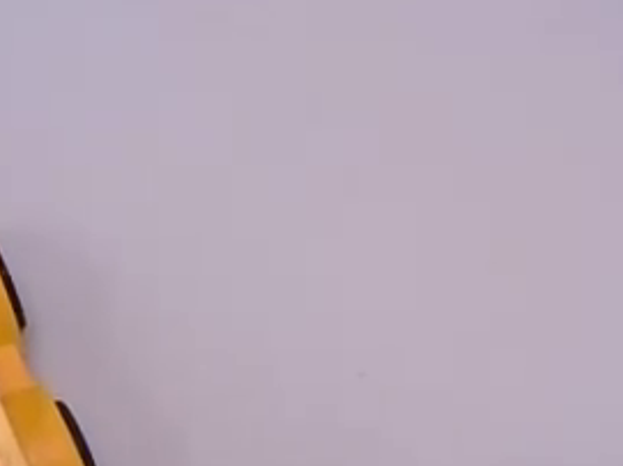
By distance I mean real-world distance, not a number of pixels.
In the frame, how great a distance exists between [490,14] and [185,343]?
0.574 feet

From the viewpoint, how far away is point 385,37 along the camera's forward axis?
0.320 metres

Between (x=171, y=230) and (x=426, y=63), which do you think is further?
(x=426, y=63)

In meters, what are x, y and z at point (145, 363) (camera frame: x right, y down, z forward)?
(-0.045, 0.036, 0.246)

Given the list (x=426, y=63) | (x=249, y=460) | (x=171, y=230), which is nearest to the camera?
(x=249, y=460)

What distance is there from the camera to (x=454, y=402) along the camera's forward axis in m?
0.264

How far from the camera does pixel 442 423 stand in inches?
10.26

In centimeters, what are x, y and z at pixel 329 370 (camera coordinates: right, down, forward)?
(0.5, 4.0, 25.9)

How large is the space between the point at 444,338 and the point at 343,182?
0.193 ft

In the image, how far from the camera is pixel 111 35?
0.290m

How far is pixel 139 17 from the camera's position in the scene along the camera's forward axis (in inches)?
11.65

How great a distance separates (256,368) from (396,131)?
0.320ft

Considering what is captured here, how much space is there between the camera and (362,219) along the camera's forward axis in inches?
11.20

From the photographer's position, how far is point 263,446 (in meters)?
0.244

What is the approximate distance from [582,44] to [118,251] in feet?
0.645

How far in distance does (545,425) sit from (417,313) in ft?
0.171

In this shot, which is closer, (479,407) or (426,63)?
(479,407)

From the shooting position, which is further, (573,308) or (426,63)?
(426,63)

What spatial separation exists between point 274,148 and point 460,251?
2.67 inches

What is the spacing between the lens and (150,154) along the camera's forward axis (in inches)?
10.82

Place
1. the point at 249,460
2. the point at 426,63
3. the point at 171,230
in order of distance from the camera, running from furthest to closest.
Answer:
the point at 426,63, the point at 171,230, the point at 249,460

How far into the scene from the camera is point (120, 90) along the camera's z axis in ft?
0.925

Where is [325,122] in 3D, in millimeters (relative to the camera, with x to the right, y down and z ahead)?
(5, -36, 297)
